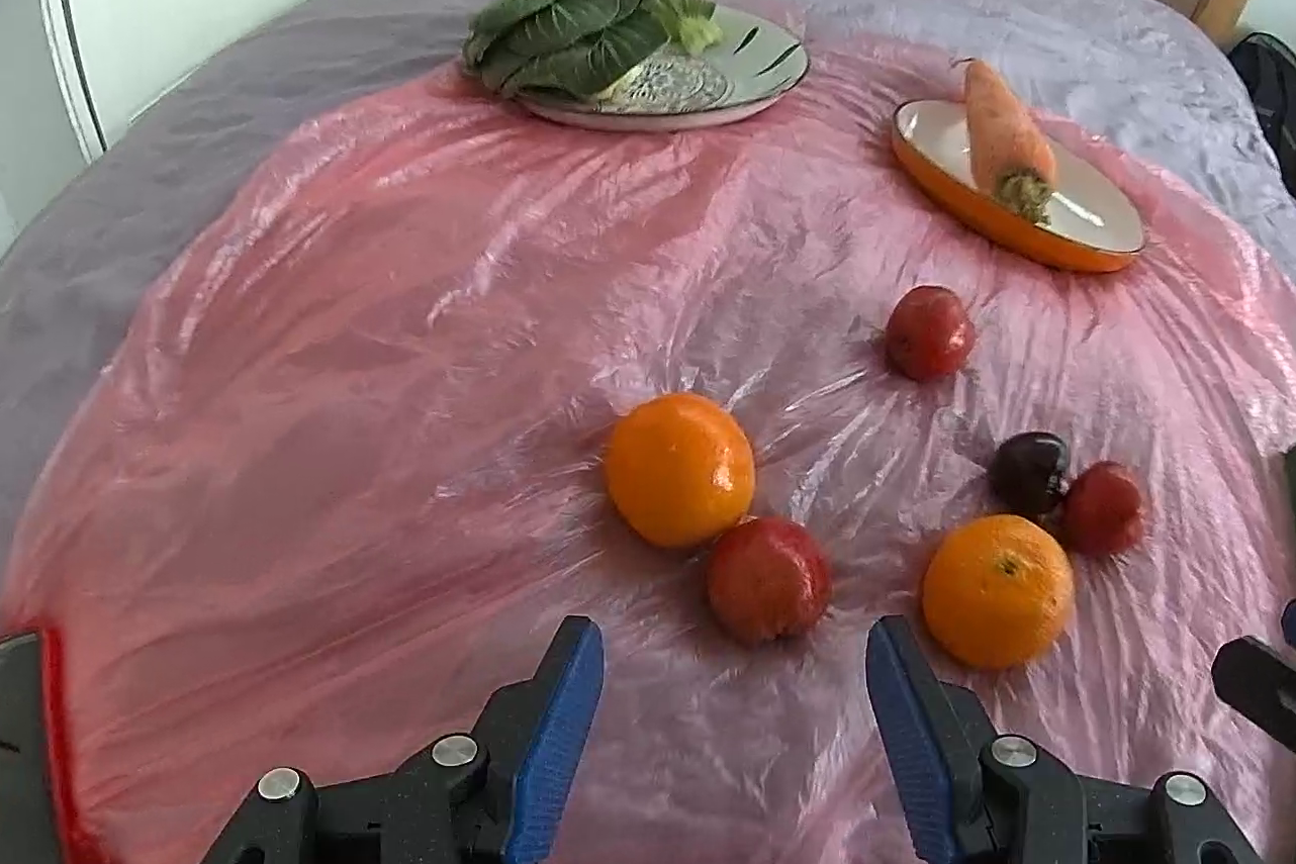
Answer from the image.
what depth is the small red fruit at <930, 333> at
Give it in centimetres.
Around 20.3 centimetres
Can I get the width of the big orange at <677, 466> in centimetres?
Around 3.9 centimetres
How far is the orange-rimmed plate at <1093, 233> located from the pink plastic sheet at <324, 511> in centimetres?
Around 38.8 centimetres
